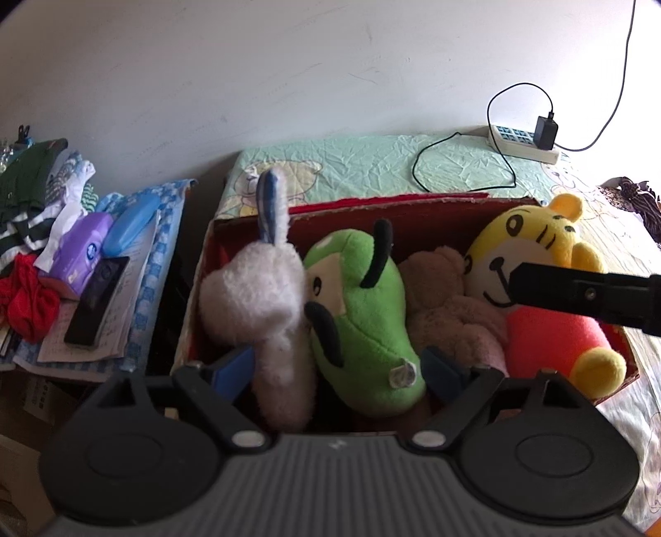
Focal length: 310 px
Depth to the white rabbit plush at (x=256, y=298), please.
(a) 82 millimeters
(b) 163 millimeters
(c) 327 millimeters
b
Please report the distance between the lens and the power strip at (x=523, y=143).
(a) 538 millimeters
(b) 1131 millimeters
a
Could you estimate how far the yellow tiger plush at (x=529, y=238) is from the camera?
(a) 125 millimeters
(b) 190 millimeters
b
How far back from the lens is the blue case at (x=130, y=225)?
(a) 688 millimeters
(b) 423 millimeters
b
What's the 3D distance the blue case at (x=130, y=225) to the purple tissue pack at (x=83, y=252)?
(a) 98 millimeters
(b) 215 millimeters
a
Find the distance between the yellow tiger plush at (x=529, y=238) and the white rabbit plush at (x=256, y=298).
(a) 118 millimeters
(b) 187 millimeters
b
